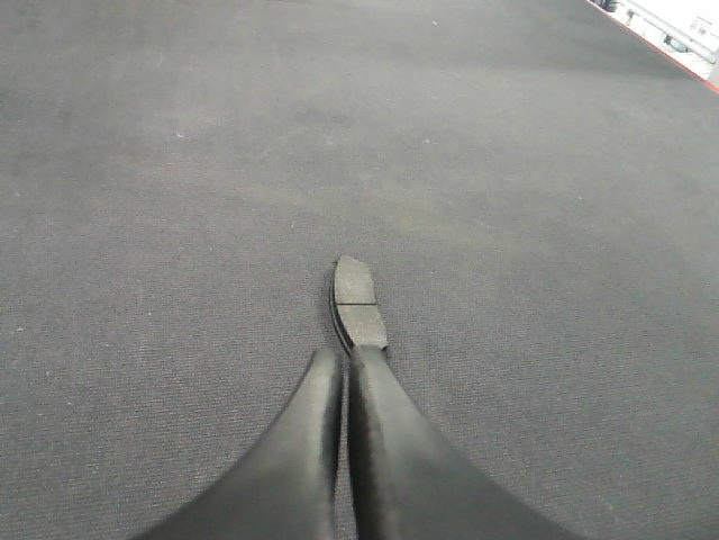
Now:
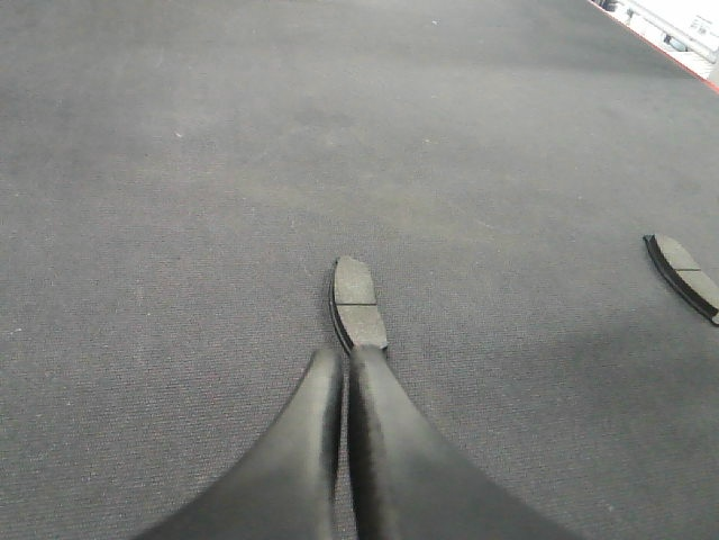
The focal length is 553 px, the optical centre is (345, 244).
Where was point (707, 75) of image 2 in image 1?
[707, 76]
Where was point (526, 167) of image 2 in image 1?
[526, 167]
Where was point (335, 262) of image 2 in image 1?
[335, 262]
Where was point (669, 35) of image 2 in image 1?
[669, 36]
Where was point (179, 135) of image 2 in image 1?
[179, 136]
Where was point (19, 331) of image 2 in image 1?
[21, 330]
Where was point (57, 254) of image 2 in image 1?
[58, 254]
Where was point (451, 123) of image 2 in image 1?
[451, 123]
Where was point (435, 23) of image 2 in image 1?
[435, 23]
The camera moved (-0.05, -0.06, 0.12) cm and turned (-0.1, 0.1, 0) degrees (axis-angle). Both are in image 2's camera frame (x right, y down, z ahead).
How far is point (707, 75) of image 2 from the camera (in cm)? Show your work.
In image 1: (707, 76)
Lens distortion: small
Without the rotation = (707, 76) rotated by (0.1, -0.1, 0) degrees = (706, 75)
Parallax in x = 706 − 707 = -1 px, too small to triangulate
Depth by eye ≈ 101.8 cm
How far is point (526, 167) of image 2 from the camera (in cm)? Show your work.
In image 1: (526, 167)
Lens distortion: small
Without the rotation = (526, 167) rotated by (0.1, -0.1, 0) degrees = (525, 166)
Parallax in x = 525 − 526 = -1 px, too small to triangulate
Depth by eye ≈ 65.0 cm
